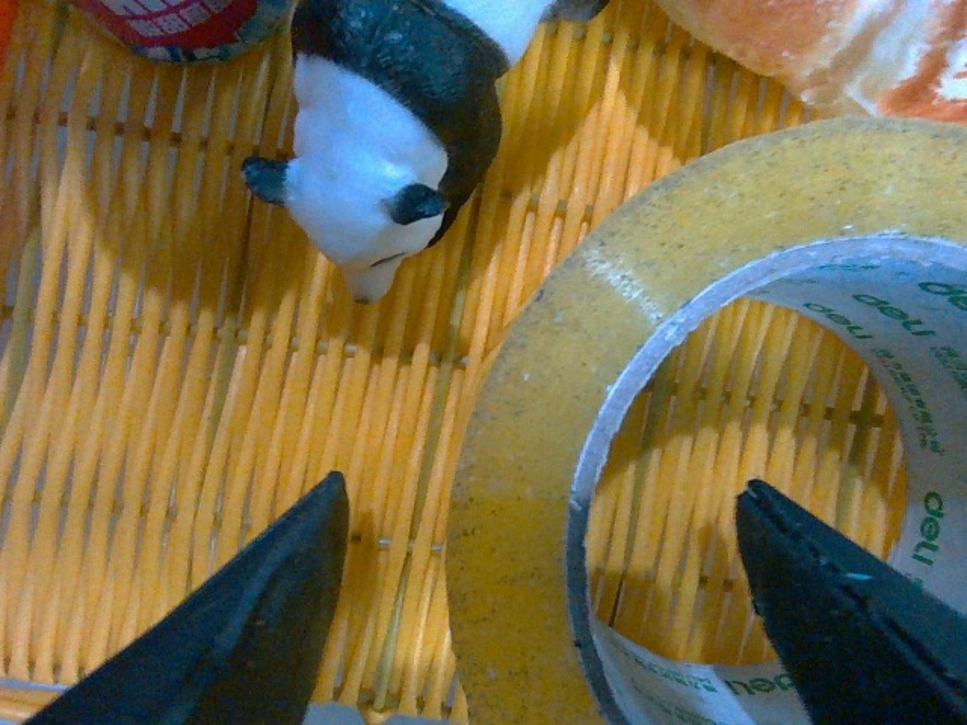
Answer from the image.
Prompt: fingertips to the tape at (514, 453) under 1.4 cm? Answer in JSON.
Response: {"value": false}

